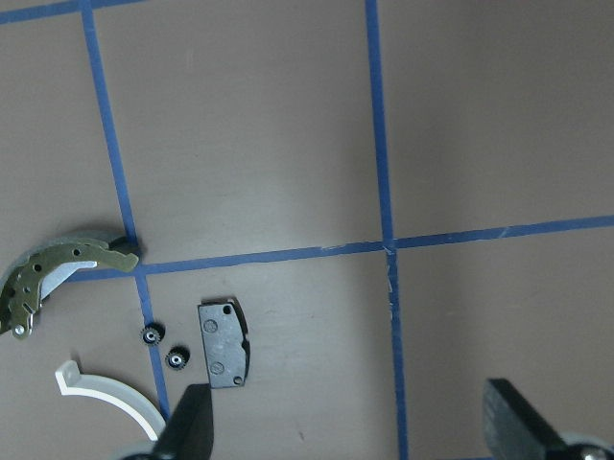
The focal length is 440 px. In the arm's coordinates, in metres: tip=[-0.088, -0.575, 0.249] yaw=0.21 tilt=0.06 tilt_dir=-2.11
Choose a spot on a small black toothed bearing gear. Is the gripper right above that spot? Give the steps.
Small black toothed bearing gear: at (152, 334)
Going straight down, the gripper lands at: (336, 249)
Gap right in the image ≈ -0.180 m
Gap up in the image ≈ -0.081 m
Image right, in the arm's axes = (cos(yaw), sin(yaw)) = (cos(0.21), sin(0.21)) = (0.978, 0.208)
Image up, in the arm's axes = (-sin(yaw), cos(yaw)) = (-0.208, 0.978)
Move = gap right × image right + gap up × image up = -0.180 × (0.978, 0.208) + (-0.081) × (-0.208, 0.978) = (-0.159, -0.117) m
New position = tip + move = (-0.088, -0.575) + (-0.159, -0.117) = (-0.247, -0.692) m
Distance to move = √((-0.159)² + (-0.117)²) = 0.197 m
Lined up (within 0.02 m)? 0.197 ≥ 0.02, so no
